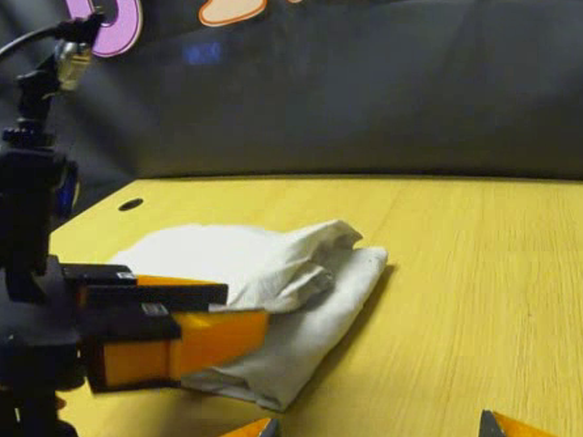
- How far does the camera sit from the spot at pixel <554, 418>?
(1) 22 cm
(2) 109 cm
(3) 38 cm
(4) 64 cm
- 1
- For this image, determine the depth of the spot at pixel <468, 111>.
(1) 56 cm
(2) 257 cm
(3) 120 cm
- 1
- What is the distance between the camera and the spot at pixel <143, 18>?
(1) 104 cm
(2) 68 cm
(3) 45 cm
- 2
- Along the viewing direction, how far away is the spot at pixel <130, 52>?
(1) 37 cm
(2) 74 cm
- 2
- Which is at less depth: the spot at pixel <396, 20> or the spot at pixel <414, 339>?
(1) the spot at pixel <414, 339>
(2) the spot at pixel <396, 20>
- 1
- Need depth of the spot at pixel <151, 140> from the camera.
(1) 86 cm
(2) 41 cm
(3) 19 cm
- 1
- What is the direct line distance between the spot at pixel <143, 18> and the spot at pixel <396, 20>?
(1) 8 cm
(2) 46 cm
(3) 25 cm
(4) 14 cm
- 2
